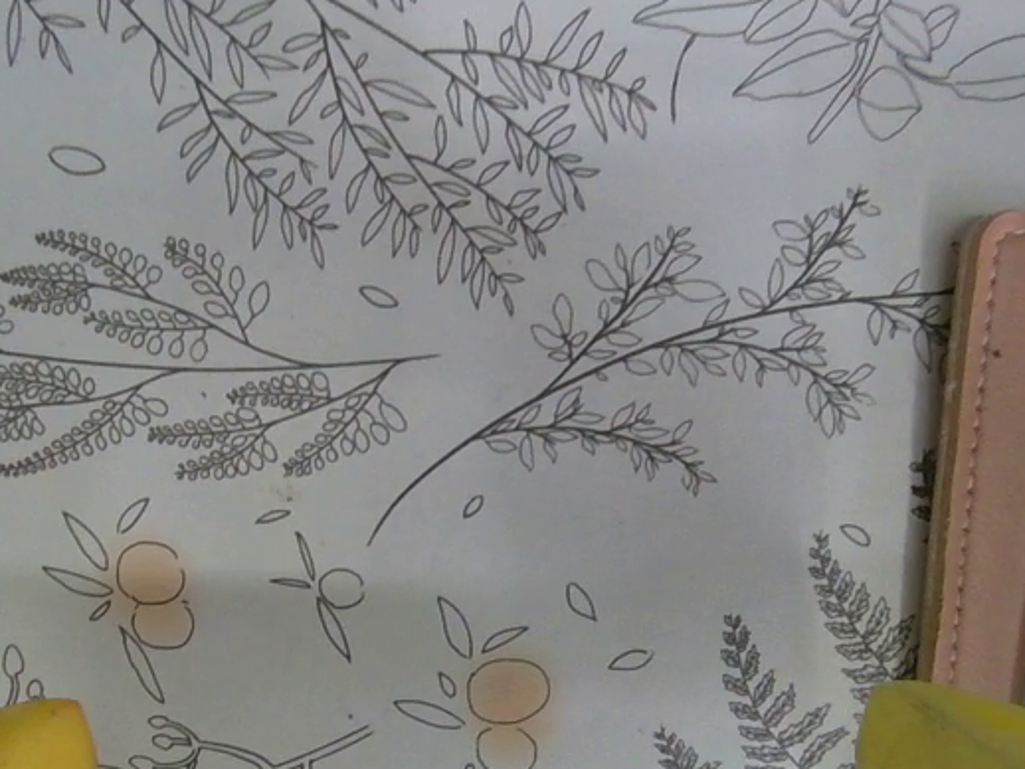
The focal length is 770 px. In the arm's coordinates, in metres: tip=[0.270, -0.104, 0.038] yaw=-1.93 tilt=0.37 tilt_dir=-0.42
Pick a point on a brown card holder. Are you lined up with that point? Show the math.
Brown card holder: pixel (1022, 263)
Spot straight below the gripper: (469, 656)
Gap right in the image ≈ 0.080 m
Gap up in the image ≈ 0.058 m
Image right, in the arm's axes = (cos(yaw), sin(yaw)) = (cos(-1.93), sin(-1.93)) = (-0.352, -0.936)
Image up, in the arm's axes = (-sin(yaw), cos(yaw)) = (0.936, -0.352)
Move = gap right × image right + gap up × image up = 0.080 × (-0.352, -0.936) + 0.058 × (0.936, -0.352) = (0.026, -0.095) m
New position = tip + move = (0.270, -0.104) + (0.026, -0.095) = (0.296, -0.199) m
Distance to move = √(0.026² + (-0.095)²) = 0.098 m
Lined up (within 0.02 m)? 0.098 ≥ 0.02, so no
